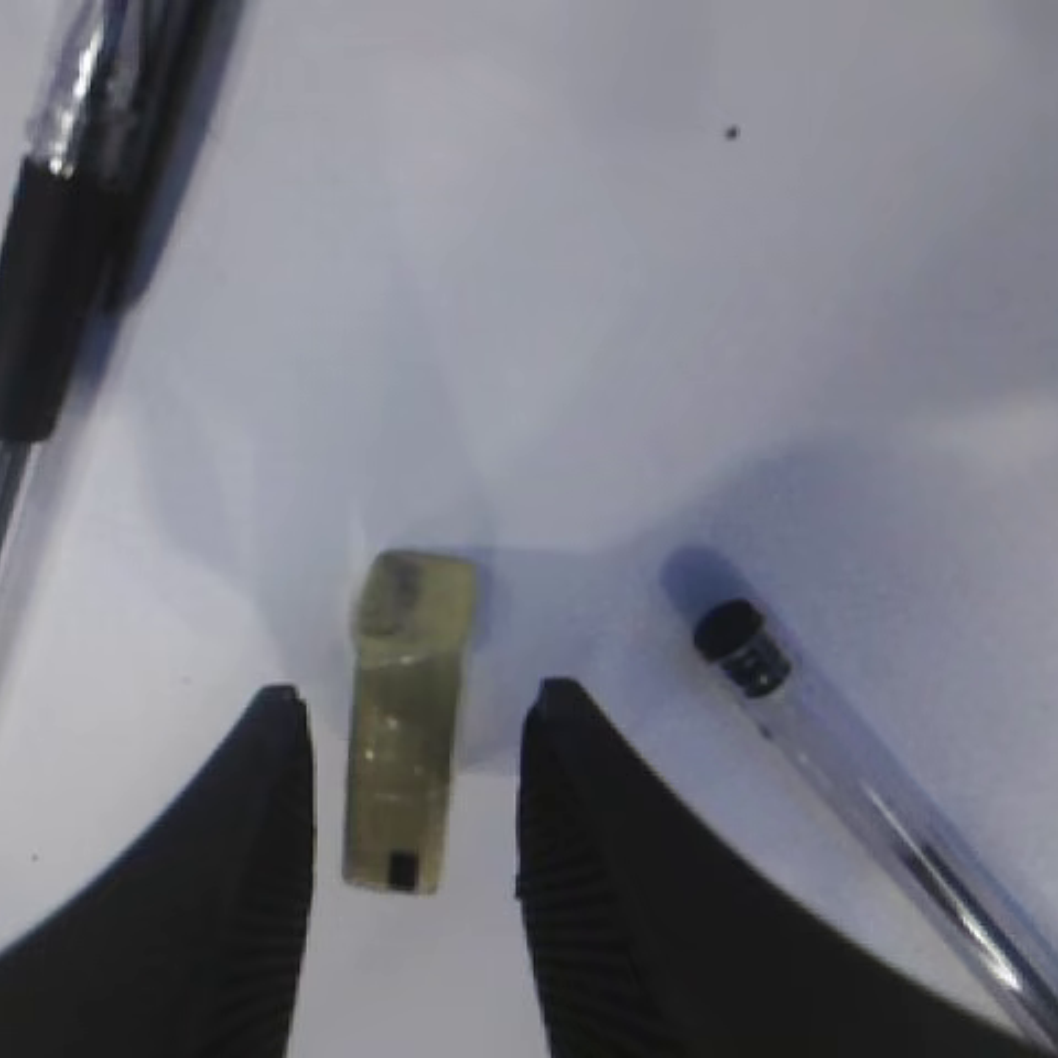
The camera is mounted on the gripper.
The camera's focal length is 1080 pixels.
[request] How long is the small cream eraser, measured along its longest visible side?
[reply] 38 millimetres
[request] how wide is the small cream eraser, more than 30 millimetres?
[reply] no
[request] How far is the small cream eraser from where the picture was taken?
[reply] 115 millimetres
